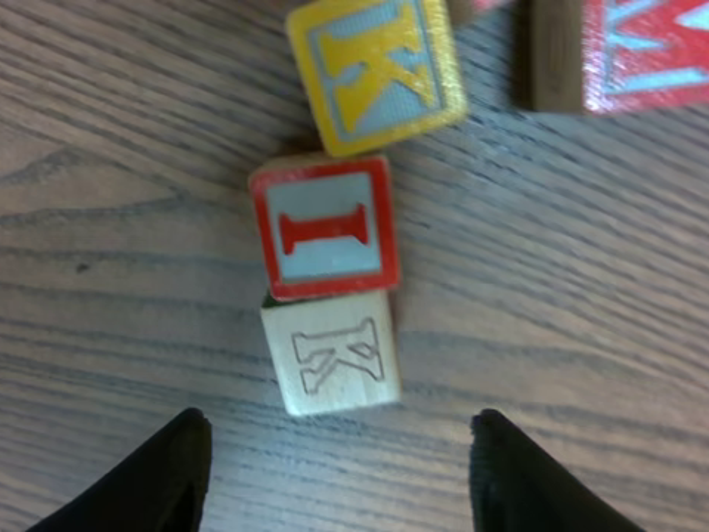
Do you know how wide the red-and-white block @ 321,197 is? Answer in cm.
3 centimeters or so.

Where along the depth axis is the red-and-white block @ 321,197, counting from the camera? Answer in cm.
Approximately 10 centimeters.

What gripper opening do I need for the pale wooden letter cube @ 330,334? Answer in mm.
29 millimeters wide.

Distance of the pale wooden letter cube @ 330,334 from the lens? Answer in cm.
It's 11 centimeters away.

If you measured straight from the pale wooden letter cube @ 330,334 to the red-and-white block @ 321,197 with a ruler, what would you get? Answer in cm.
I get 3 centimeters.

